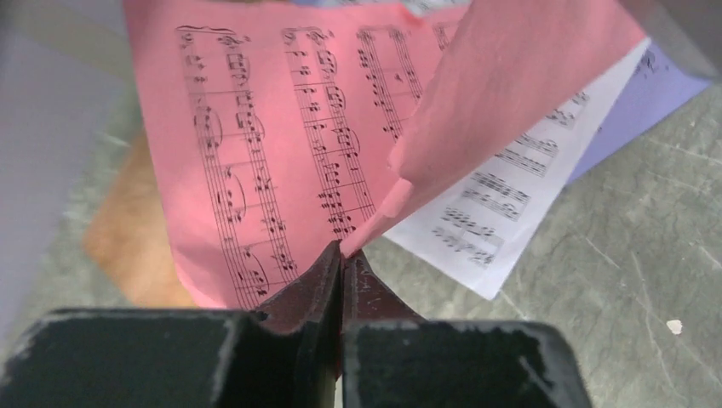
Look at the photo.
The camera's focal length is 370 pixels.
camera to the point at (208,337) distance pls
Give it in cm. About 3.3 centimetres from the camera.
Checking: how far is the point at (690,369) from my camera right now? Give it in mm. That's 250 millimetres.
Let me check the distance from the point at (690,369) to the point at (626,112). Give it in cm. Just about 18.6 centimetres.
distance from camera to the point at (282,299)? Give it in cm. About 8.7 centimetres from the camera.
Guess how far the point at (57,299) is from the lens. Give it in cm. Somewhere near 49.0 centimetres.
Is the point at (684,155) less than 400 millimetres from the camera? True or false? True
